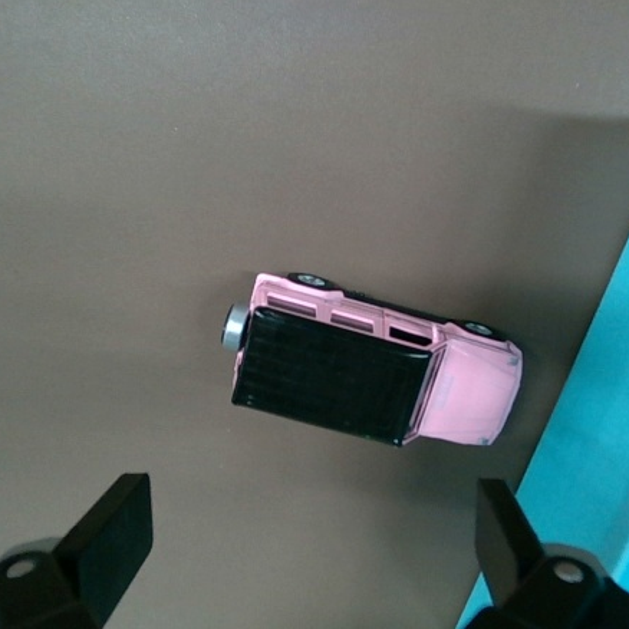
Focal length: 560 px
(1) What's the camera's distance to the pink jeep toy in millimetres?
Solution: ~217 millimeters
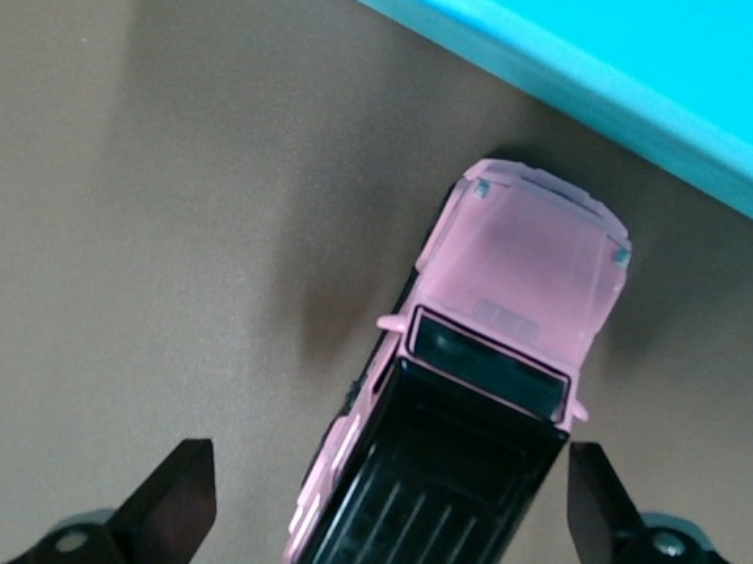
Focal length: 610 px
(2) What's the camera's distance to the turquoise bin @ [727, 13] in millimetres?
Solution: ~161 millimeters
